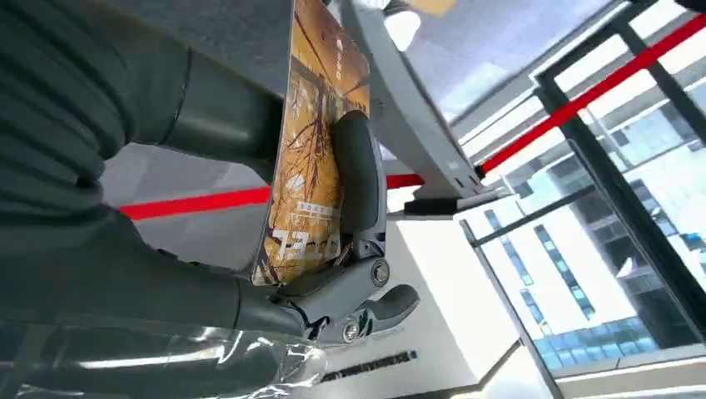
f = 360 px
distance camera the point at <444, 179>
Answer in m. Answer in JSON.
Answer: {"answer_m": 1.243}
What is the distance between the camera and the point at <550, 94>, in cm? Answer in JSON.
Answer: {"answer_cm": 322.4}
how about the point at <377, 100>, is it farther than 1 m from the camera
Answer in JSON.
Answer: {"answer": true}
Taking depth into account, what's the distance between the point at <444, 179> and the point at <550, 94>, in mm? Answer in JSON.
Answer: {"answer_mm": 2621}
